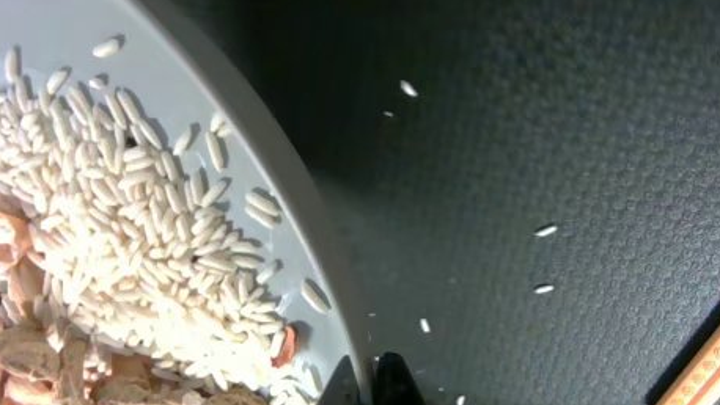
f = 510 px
the depth at the spot at column 356, row 72?
a. 40.2 cm b. 18.5 cm
b.
Find the real distance, not the image one, between the spot at column 356, row 72 and the spot at column 433, row 132.
a. 5.8 cm b. 9.7 cm c. 3.5 cm
c.
how far away is the spot at column 433, row 132 from the camera in this shot
a. 5.6 cm b. 10.2 cm c. 33.9 cm d. 18.6 cm
d.
Please tell me the depth of the spot at column 393, row 236 as seen from the camera.
a. 20.8 cm b. 59.0 cm c. 35.0 cm d. 12.3 cm
a.
